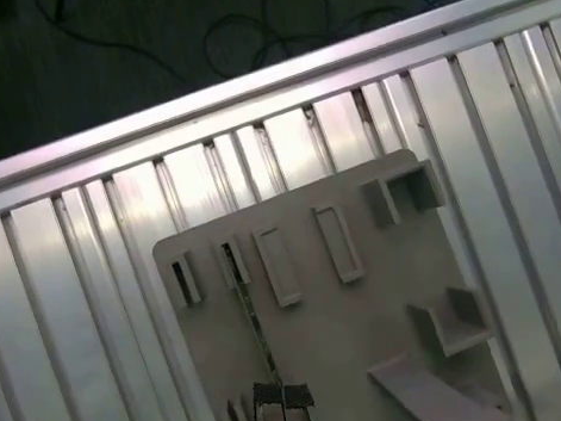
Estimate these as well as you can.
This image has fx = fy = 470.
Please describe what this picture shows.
A flat grey piece with raised slots and brackets lies on a shiny ribbed metal surface, with a dark area beyond the surface's edge at the top.
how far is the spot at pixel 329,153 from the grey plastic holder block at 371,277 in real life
3.8 inches.
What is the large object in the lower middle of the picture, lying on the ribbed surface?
A grey holder tray with slots
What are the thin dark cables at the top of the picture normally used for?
Carrying power or signals
